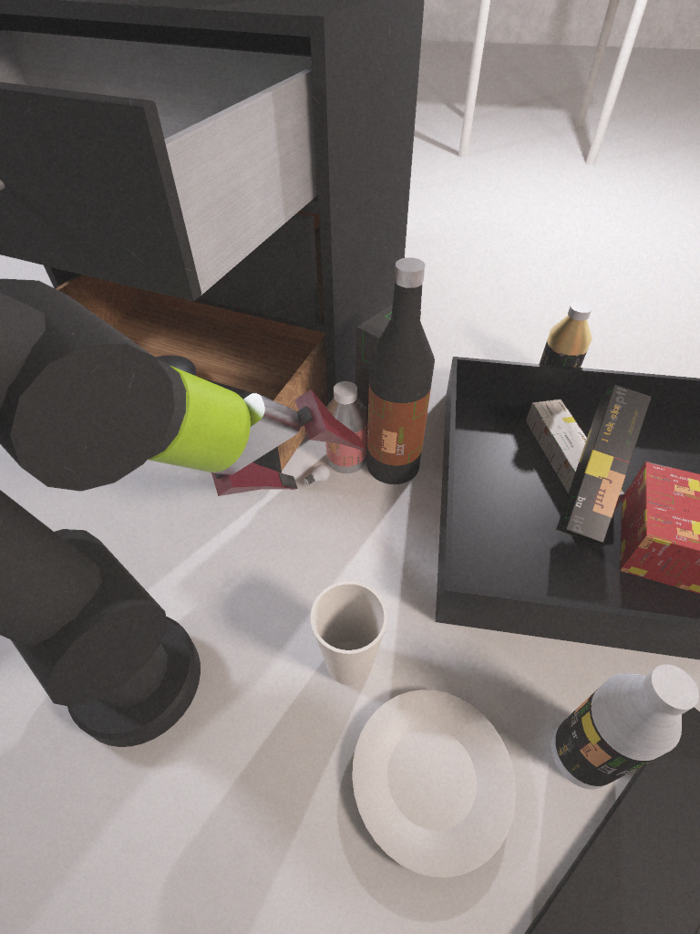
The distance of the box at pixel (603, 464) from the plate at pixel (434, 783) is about 396 mm.
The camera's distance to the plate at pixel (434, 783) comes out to 472 mm.
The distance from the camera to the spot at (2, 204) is 434 mm.
